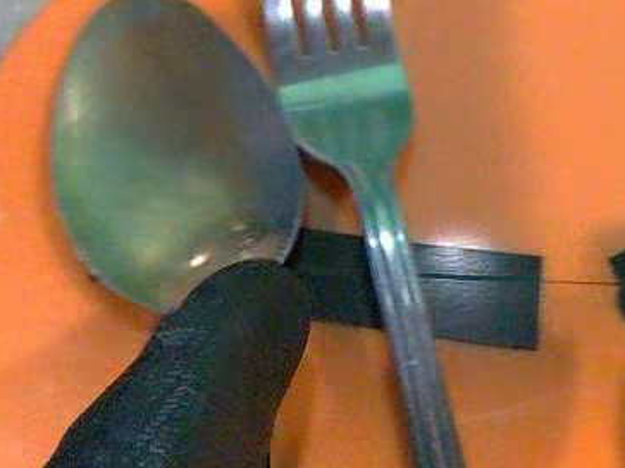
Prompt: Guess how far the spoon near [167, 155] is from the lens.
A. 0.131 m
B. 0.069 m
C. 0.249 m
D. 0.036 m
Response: A

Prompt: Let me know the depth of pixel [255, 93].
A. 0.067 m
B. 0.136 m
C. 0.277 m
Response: B

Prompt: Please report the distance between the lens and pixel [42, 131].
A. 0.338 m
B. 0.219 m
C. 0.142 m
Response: C

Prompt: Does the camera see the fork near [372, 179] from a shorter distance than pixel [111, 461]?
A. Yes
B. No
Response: B

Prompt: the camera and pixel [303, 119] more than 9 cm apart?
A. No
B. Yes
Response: B

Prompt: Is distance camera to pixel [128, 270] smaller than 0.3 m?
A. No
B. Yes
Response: B

